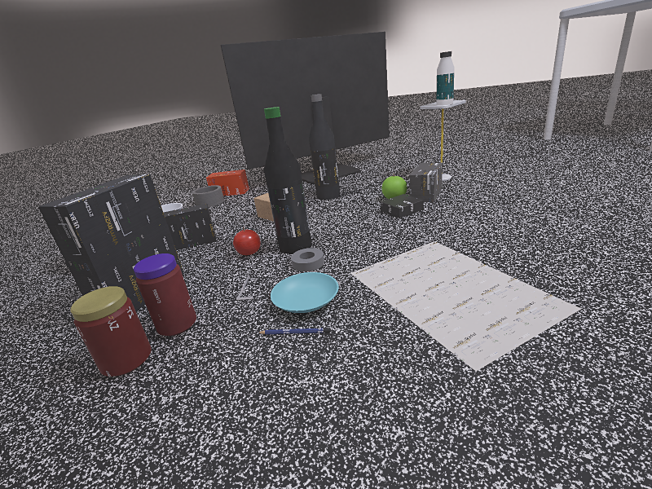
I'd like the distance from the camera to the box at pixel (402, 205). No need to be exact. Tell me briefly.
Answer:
Somewhere near 88 cm.
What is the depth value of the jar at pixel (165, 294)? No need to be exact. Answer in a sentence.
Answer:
It's 52 cm away.
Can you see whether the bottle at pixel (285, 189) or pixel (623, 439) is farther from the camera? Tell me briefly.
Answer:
The bottle at pixel (285, 189).
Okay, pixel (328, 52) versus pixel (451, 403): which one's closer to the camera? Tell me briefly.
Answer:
Pixel (451, 403), it seems.
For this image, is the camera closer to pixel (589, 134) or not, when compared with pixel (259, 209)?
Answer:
no
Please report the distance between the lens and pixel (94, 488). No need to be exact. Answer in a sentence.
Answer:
I'd estimate 35 cm.
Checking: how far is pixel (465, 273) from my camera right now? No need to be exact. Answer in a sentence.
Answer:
It's about 62 cm away.
